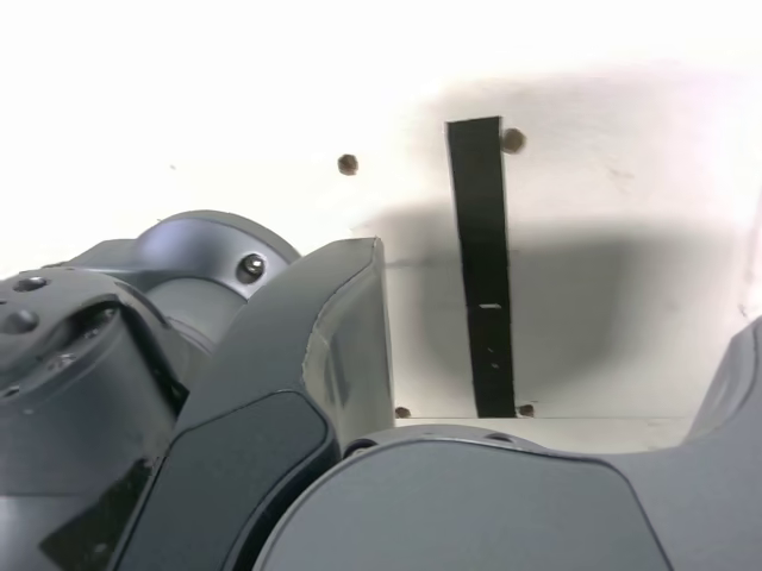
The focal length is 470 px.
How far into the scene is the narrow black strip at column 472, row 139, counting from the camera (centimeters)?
17.5 cm
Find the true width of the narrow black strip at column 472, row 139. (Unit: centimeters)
1.9 cm
